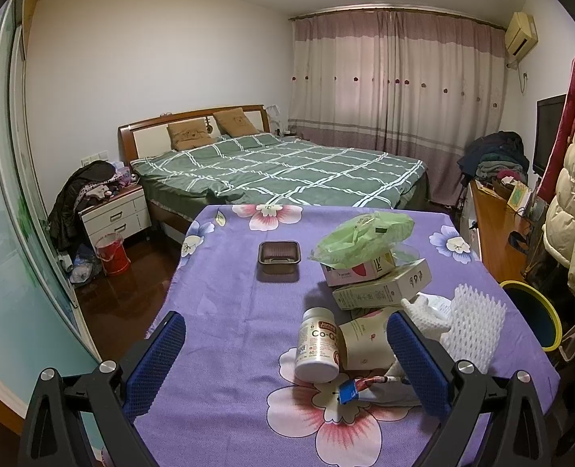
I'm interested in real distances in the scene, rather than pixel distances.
Going straight from the point at (453, 263) to the point at (334, 137) covers 3.16 meters.
Measured point to point, the point at (256, 394) and the point at (210, 108) are 2.83 meters apart.
The straight-line distance between the point at (468, 271) and the point at (127, 256) is 2.16 meters.
Measured from the camera, the closer of the point at (127, 256) and the point at (256, 394) is the point at (256, 394).
The distance between the lens and the point at (210, 108) is 2.43 meters.
The point at (334, 137) sits 3.24 meters from the camera.
From where the picture was taken, the point at (453, 263) is about 0.43 meters away.
The point at (149, 294) is at a depth of 1.40 meters.
